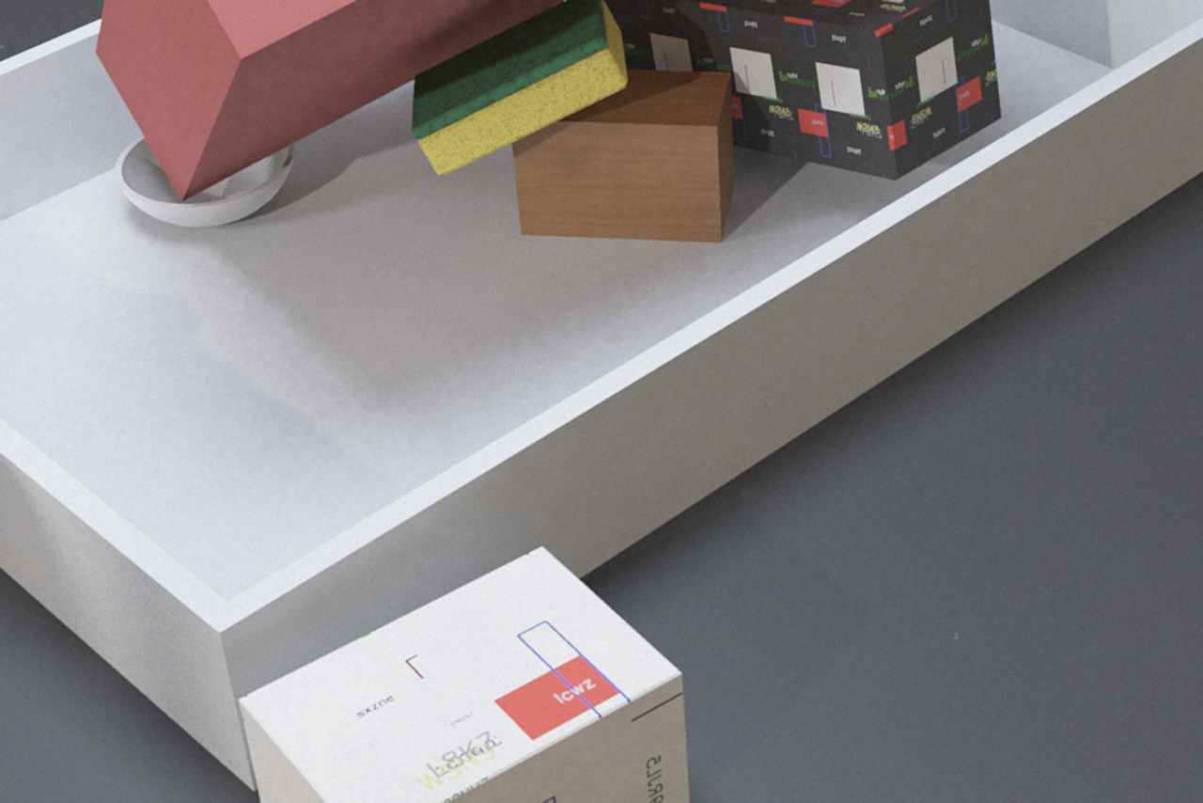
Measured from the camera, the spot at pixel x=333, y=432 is 38.1 inches away.
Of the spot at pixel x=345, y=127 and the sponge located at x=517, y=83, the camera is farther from the spot at pixel x=345, y=127.
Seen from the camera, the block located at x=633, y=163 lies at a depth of 41.1 inches.
